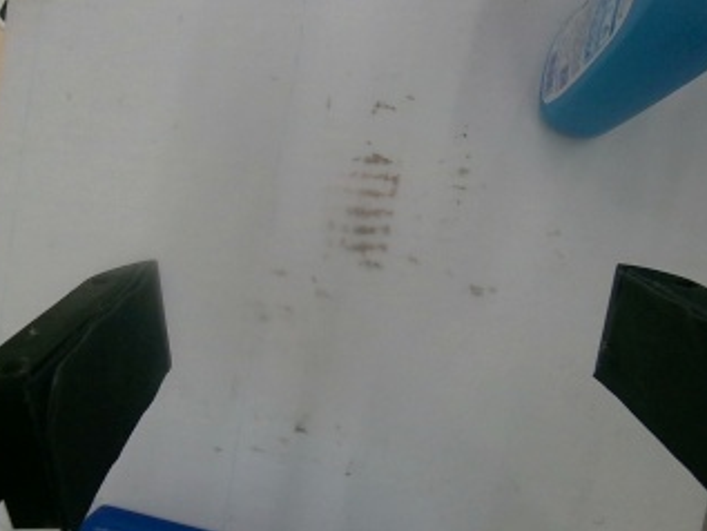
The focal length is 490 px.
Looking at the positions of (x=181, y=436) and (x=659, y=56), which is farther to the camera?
(x=181, y=436)

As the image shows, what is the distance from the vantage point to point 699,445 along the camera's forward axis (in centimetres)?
6.9

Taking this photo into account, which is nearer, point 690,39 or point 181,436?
point 690,39

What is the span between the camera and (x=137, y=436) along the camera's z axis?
321mm

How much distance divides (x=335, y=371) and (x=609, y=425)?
17.5cm

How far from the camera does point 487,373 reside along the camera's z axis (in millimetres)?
309

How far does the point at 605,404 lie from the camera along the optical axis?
12.07 inches

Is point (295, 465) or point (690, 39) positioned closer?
point (690, 39)

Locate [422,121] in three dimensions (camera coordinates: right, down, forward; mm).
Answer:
(43, -91, 308)

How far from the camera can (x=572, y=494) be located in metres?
0.309

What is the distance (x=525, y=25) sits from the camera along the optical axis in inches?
11.96

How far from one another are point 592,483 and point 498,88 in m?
0.255

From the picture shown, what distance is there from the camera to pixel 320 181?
0.312 m

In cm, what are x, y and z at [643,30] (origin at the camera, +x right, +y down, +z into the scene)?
(10.6, -8.7, 18.1)

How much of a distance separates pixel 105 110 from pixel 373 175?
0.185m

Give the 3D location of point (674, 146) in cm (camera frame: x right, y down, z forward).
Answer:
(19.6, -7.3, 30.1)

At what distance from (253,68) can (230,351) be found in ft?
0.610

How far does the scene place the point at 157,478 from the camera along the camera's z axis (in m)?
0.322

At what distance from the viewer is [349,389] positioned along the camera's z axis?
1.029ft

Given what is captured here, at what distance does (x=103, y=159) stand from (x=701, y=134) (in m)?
0.380

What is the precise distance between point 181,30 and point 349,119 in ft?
0.415
